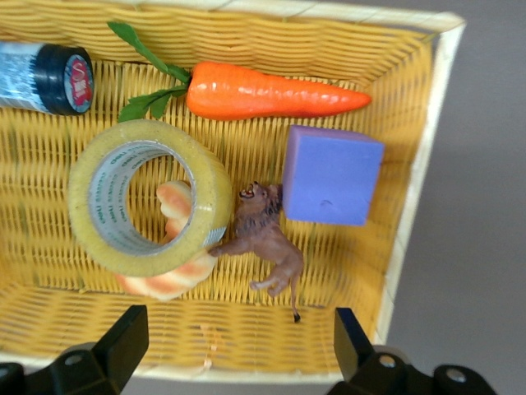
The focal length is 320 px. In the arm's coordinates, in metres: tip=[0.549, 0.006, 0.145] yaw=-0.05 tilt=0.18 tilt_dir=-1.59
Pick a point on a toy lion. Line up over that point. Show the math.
Toy lion: at (260, 234)
Where the gripper would land: (250, 231)
Offset right in the picture ≈ 0.008 m
Offset up in the picture ≈ -0.004 m
Picture right, in the arm's axes = (cos(yaw), sin(yaw)) = (cos(-0.05), sin(-0.05)) = (0.999, -0.050)
Picture up, in the arm's axes = (-sin(yaw), cos(yaw)) = (0.050, 0.999)
Move = offset right × picture right + offset up × picture up = 0.008 × (0.999, -0.050) + (-0.004) × (0.050, 0.999) = (0.008, -0.004) m
Goal = tip + move = (0.549, 0.006) + (0.008, -0.004) = (0.557, 0.002) m
Distance to move = √(0.008² + (-0.004)²) = 0.009 m
Lined up before moving (within 0.02 m)? 0.009 < 0.02, so yes
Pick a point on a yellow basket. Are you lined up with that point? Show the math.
Yellow basket: at (223, 331)
Where the gripper would land: (250, 231)
Offset right in the picture ≈ -0.028 m
Offset up in the picture ≈ -0.105 m
Picture right, in the arm's axes = (cos(yaw), sin(yaw)) = (cos(-0.05), sin(-0.05)) = (0.999, -0.050)
Picture up, in the arm's axes = (-sin(yaw), cos(yaw)) = (0.050, 0.999)
Move = offset right × picture right + offset up × picture up = -0.028 × (0.999, -0.050) + (-0.105) × (0.050, 0.999) = (-0.033, -0.103) m
Goal = tip + move = (0.549, 0.006) + (-0.033, -0.103) = (0.516, -0.097) m
Distance to move = √((-0.033)² + (-0.103)²) = 0.108 m
Lined up (within 0.02 m)? 0.108 ≥ 0.02, so no
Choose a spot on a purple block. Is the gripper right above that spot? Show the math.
Purple block: at (331, 164)
Where the gripper would land: (250, 231)
Offset right in the picture ≈ 0.059 m
Offset up in the picture ≈ 0.062 m
Picture right, in the arm's axes = (cos(yaw), sin(yaw)) = (cos(-0.05), sin(-0.05)) = (0.999, -0.050)
Picture up, in the arm's axes = (-sin(yaw), cos(yaw)) = (0.050, 0.999)
Move = offset right × picture right + offset up × picture up = 0.059 × (0.999, -0.050) + 0.062 × (0.050, 0.999) = (0.062, 0.059) m
Goal = tip + move = (0.549, 0.006) + (0.062, 0.059) = (0.611, 0.065) m
Distance to move = √(0.062² + 0.059²) = 0.086 m
Lined up (within 0.02 m)? 0.086 ≥ 0.02, so no
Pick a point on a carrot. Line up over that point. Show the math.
Carrot: at (225, 92)
Where the gripper would land: (250, 231)
Offset right in the picture ≈ -0.016 m
Offset up in the picture ≈ 0.111 m
Picture right, in the arm's axes = (cos(yaw), sin(yaw)) = (cos(-0.05), sin(-0.05)) = (0.999, -0.050)
Picture up, in the arm's axes = (-sin(yaw), cos(yaw)) = (0.050, 0.999)
Move = offset right × picture right + offset up × picture up = -0.016 × (0.999, -0.050) + 0.111 × (0.050, 0.999) = (-0.010, 0.112) m
Goal = tip + move = (0.549, 0.006) + (-0.010, 0.112) = (0.539, 0.118) m
Distance to move = √((-0.010)² + 0.112²) = 0.112 m
Lined up before moving (within 0.02 m)? 0.112 ≥ 0.02, so no
